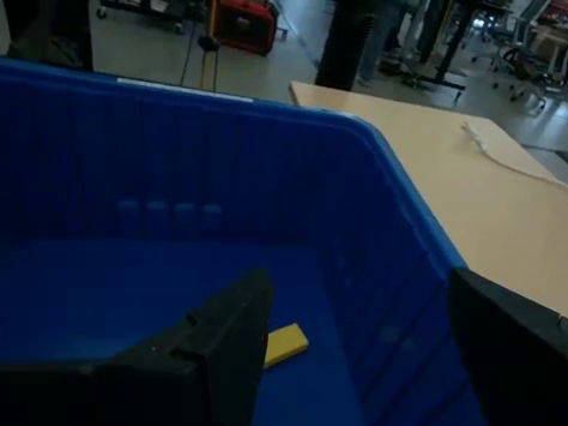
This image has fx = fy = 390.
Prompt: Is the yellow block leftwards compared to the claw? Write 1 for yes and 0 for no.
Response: 1

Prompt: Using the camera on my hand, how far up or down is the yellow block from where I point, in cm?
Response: down by 21.8 cm

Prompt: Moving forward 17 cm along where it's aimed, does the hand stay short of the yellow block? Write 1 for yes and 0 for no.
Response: 1

